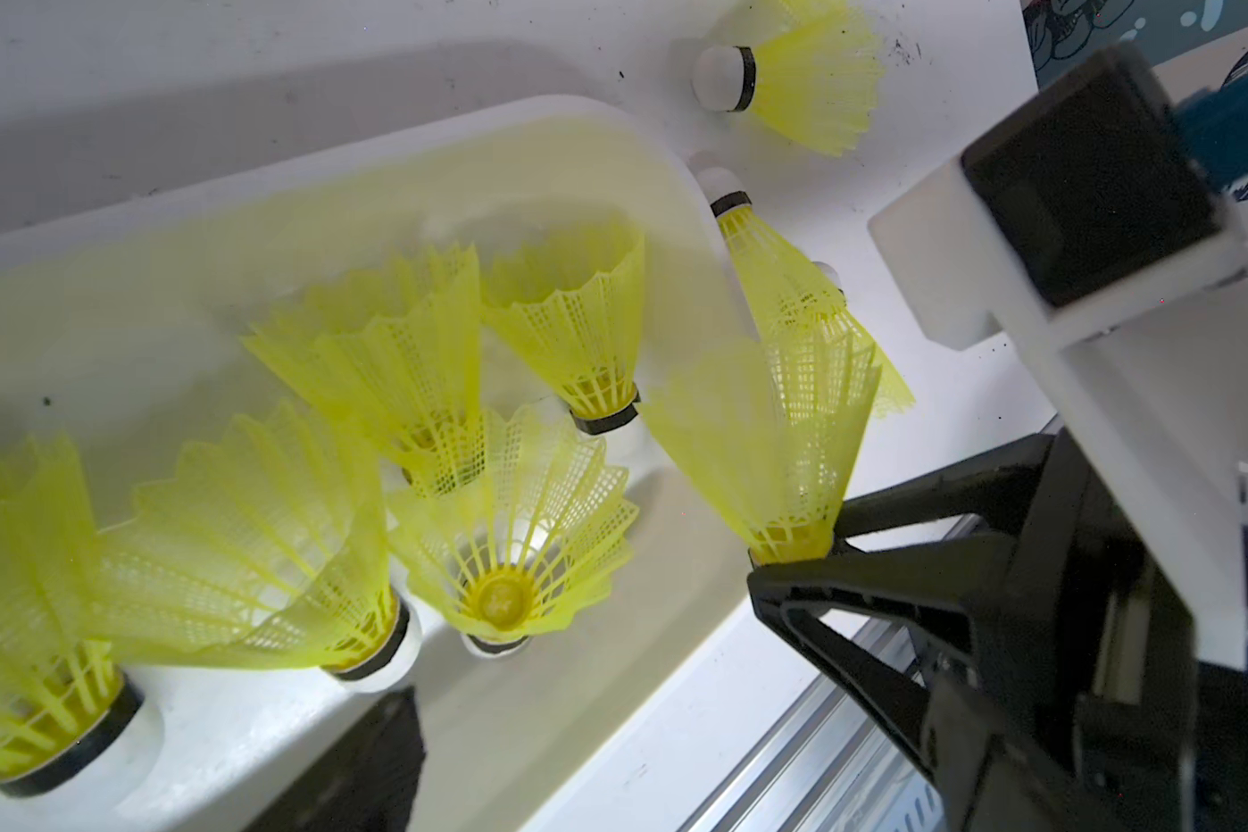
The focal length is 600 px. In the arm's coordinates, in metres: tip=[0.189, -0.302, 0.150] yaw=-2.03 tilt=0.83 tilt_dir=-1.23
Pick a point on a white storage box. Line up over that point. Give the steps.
White storage box: pixel (596, 119)
Where the gripper would land: (475, 584)
Gap right in the image: about 0.020 m
Gap up in the image: about 0.126 m
Image right, in the arm's axes = (cos(yaw), sin(yaw)) = (cos(-2.03), sin(-2.03)) = (-0.443, -0.896)
Image up, in the arm's axes = (-sin(yaw), cos(yaw)) = (0.896, -0.443)
Move = gap right * image right + gap up * image up = 0.020 * (-0.443, -0.896) + 0.126 * (0.896, -0.443) = (0.104, -0.074) m
Goal = tip + move = (0.189, -0.302) + (0.104, -0.074) = (0.293, -0.376) m
Length of the move = sqrt(0.104^2 + (-0.074)^2) = 0.128 m
Lined up already (within 0.02 m)? 0.128 >= 0.02, so no
